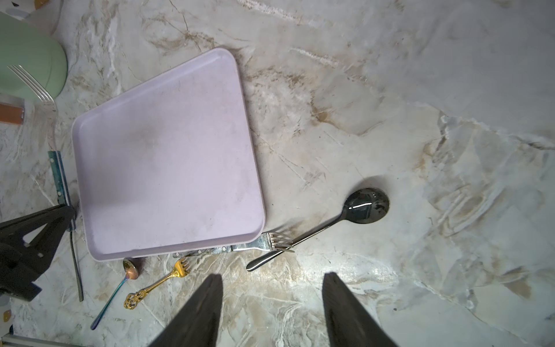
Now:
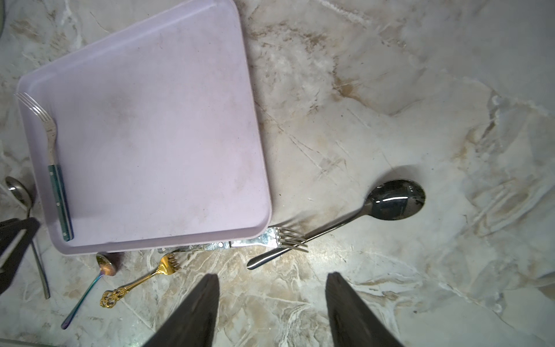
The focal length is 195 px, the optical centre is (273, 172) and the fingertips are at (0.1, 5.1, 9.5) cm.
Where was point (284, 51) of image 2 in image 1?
[272, 88]
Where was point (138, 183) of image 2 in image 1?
[158, 198]
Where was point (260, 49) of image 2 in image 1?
[254, 88]
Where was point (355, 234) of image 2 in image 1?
[336, 237]
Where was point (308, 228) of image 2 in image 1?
[297, 232]
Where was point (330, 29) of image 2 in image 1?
[307, 70]
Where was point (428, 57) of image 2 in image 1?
[385, 88]
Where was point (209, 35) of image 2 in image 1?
[215, 80]
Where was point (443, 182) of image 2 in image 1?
[408, 189]
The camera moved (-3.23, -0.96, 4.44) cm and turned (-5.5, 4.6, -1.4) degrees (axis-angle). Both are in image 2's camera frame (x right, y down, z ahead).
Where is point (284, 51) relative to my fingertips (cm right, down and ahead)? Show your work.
In image 1: (272, 88)
Lens distortion: small
With the camera's turn undone = (272, 88) rotated by (5.5, -4.6, 1.4) degrees = (258, 64)
Disparity in x = 258 - 284 = -26 px
Pixels from centre = 258 - 273 = -15 px
Depth = (focal length * move right - pixels from centre * move ahead) / disparity = (195 * (-3.23) - (-15) * 4.44) / (-26) = (-629.85 - (-66.6)) / (-26) = -563.25 / (-26) = 21.7 cm
Right of the camera: about 1.2 cm
Down from the camera: about -12.6 cm
Offset = (right, down, depth) - fingertips = (1.2, -12.6, 21.7) - (0.1, 5.1, 9.5) = (1.1, -17.7, 12.2) cm
Would closing now pinch that exact spot? no
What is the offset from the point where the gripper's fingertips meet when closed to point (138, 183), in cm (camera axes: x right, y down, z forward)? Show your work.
In image 1: (158, 198)
Lens distortion: small
With the camera's turn undone = (158, 198) rotated by (5.5, -4.6, 1.4) degrees = (136, 177)
Disparity in y = 177 - 183 = -6 px, too small to triangulate
Depth by eye: about 27.8 cm
Right of the camera: about -19.4 cm
Down from the camera: about 1.5 cm
Offset = (right, down, depth) - fingertips = (-19.4, 1.5, 27.8) - (0.1, 5.1, 9.5) = (-19.5, -3.6, 18.3) cm
Would closing now pinch that exact spot? no
